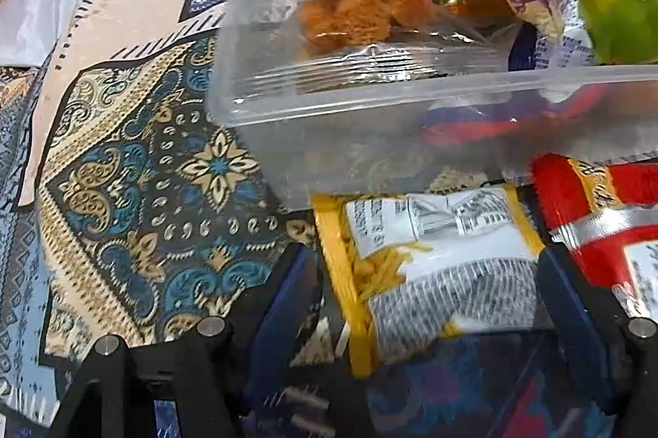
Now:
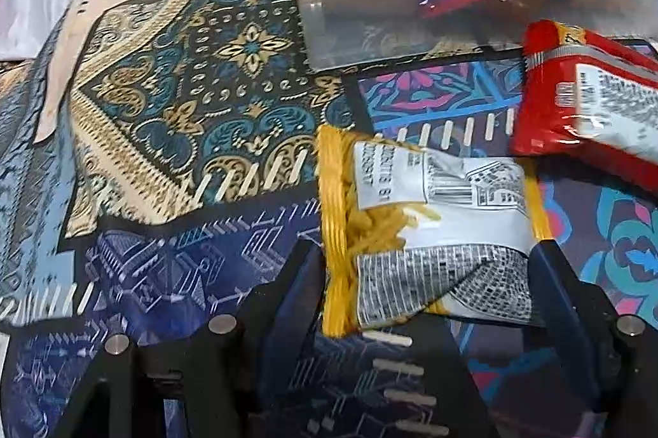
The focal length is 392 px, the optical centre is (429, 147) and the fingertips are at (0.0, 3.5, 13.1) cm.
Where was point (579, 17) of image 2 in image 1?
[618, 133]
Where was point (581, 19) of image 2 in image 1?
[620, 138]
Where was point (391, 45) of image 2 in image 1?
[382, 176]
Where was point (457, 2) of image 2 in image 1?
[468, 133]
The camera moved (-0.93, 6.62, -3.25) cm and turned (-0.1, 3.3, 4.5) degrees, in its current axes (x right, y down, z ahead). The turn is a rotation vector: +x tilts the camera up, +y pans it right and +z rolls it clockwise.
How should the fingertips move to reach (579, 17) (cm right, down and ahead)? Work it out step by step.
Same point in image 1: (618, 133)
Lens distortion: too large to triangulate
Depth ≈ 20.3 cm
Right of the camera ≈ 8.6 cm
Down from the camera ≈ -7.4 cm
From the fingertips = (right, down, depth) - fingertips = (8.6, -7.4, 20.3) - (0.0, 3.5, 13.1) = (8.6, -10.9, 7.2) cm
Between the fingers? no
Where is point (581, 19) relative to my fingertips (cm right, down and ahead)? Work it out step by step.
Same point in image 1: (620, 138)
Lens distortion: too large to triangulate
Depth ≈ 20.6 cm
Right of the camera ≈ 8.8 cm
Down from the camera ≈ -7.4 cm
From the fingertips = (right, down, depth) - fingertips = (8.8, -7.4, 20.6) - (0.0, 3.5, 13.1) = (8.8, -10.9, 7.5) cm
Between the fingers? no
